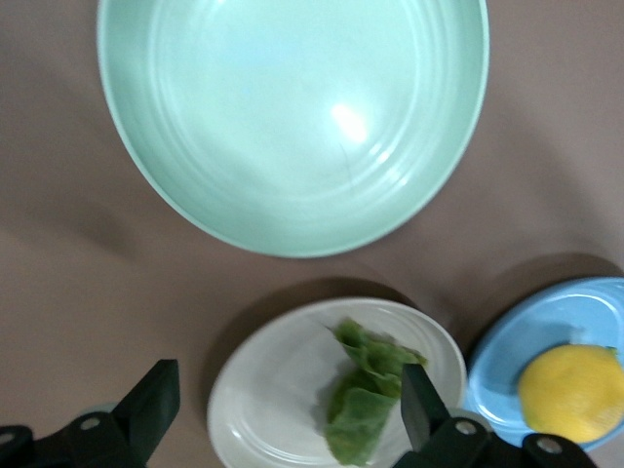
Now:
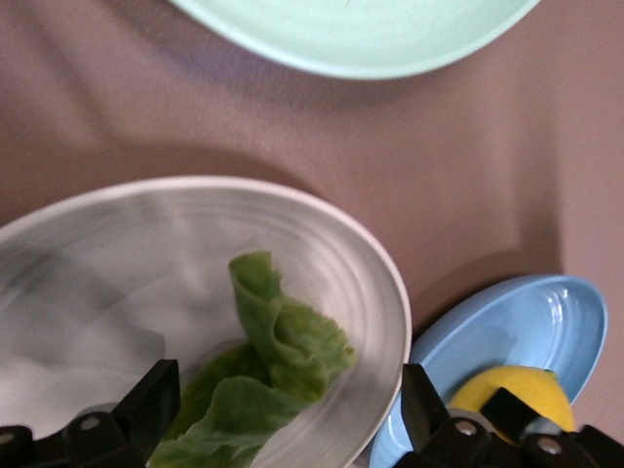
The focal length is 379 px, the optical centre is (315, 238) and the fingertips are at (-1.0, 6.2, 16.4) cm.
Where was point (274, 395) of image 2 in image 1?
[376, 396]
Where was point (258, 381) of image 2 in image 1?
[365, 389]
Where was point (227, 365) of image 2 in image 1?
[350, 381]
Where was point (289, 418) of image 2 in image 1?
[389, 407]
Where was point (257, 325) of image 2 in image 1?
[359, 359]
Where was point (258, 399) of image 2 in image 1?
[369, 399]
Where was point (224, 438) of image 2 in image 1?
[358, 421]
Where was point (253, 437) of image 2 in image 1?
[373, 419]
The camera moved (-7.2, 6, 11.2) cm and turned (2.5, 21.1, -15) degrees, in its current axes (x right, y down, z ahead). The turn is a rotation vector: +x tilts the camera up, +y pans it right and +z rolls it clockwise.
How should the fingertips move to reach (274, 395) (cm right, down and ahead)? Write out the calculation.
Same point in image 1: (376, 396)
Lens distortion: small
Without the rotation = (376, 396) rotated by (-2.5, -21.1, 15) degrees = (188, 413)
Disparity in x = 188 − 274 = -86 px
Pixels from centre = 188 − 315 = -127 px
Depth = (focal length × move right − pixels from centre × move ahead) ÷ disparity = (379 × (-7.2) − (-127) × 11.2) ÷ (-86) = (-2728.8 − (-1422.4)) ÷ (-86) = -1306.4 ÷ (-86) = 15.2 cm
Right of the camera = (x − centre x) × depth ÷ focal length = (274 − 315) × 15.2 ÷ 379 = -1.6 cm
Down from the camera = (y − centre y) × depth ÷ focal length = (395 − 238) × 15.2 ÷ 379 = 6.3 cm
From the fingertips = (right, down, depth) − fingertips = (-1.6, 6.3, 15.2) − (-1.0, 6.2, 16.4) = (-0.6, 0.1, -1.2) cm
Is that point where the fingertips would close? yes
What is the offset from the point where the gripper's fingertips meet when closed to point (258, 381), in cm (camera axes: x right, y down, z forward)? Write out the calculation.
Same point in image 1: (365, 389)
Lens distortion: small
Without the rotation = (365, 389) rotated by (-2.5, -21.1, 15) degrees = (178, 404)
Disparity in x = 178 − 258 = -80 px
Pixels from centre = 178 − 315 = -137 px
Depth = (focal length × move right − pixels from centre × move ahead) ÷ disparity = (379 × (-7.2) − (-137) × 11.2) ÷ (-80) = (-2728.8 − (-1534.4)) ÷ (-80) = -1194.4 ÷ (-80) = 14.9 cm
Right of the camera = (x − centre x) × depth ÷ focal length = (258 − 315) × 14.9 ÷ 379 = -2.2 cm
Down from the camera = (y − centre y) × depth ÷ focal length = (381 − 238) × 14.9 ÷ 379 = 5.6 cm
From the fingertips = (right, down, depth) − fingertips = (-2.2, 5.6, 14.9) − (-1.0, 6.2, 16.4) = (-1.2, -0.6, -1.5) cm
Is that point where the fingertips would close? yes
